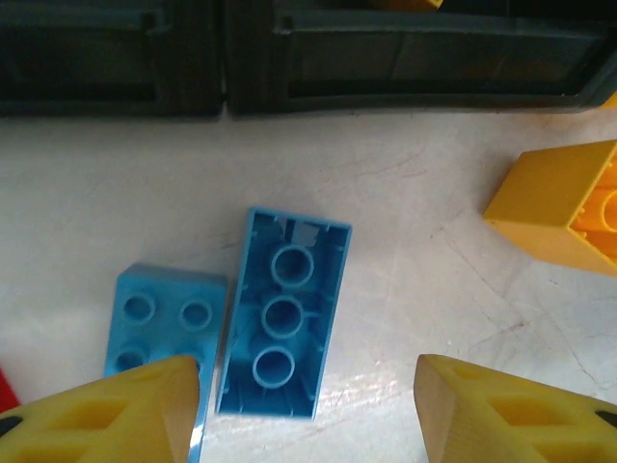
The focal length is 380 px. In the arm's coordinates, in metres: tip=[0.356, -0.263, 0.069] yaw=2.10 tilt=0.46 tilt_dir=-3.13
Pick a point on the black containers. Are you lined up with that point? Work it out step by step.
Black containers: pixel (424, 58)
Going straight down, the gripper lands at: (286, 342)
Gap right in the image ≈ 0.034 m
Gap up in the image ≈ 0.080 m
Image right, in the arm's axes = (cos(yaw), sin(yaw)) = (cos(2.10), sin(2.10)) = (-0.505, 0.863)
Image up, in the arm's axes = (-sin(yaw), cos(yaw)) = (-0.863, -0.505)
Move = gap right × image right + gap up × image up = 0.034 × (-0.505, 0.863) + 0.080 × (-0.863, -0.505) = (-0.086, -0.011) m
Target = tip + move = (0.356, -0.263) + (-0.086, -0.011) = (0.270, -0.274) m
Length of the move = √((-0.086)² + (-0.011)²) = 0.087 m
Lined up (within 0.02 m)? 0.087 ≥ 0.02, so no
